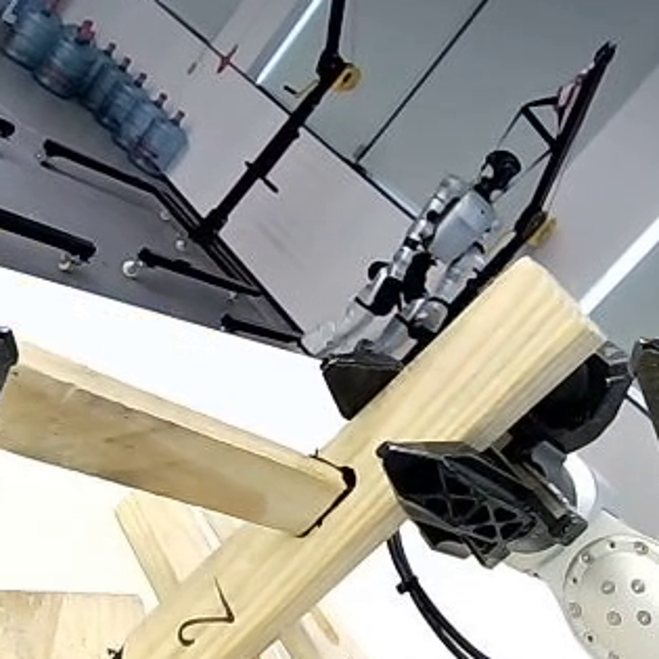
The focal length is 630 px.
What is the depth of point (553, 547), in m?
0.291
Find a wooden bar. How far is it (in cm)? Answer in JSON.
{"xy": [67, 415], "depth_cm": 16.3}
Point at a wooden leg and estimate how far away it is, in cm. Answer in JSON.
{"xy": [521, 337], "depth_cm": 19.9}
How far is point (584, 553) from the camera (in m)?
0.291
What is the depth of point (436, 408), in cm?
20.7
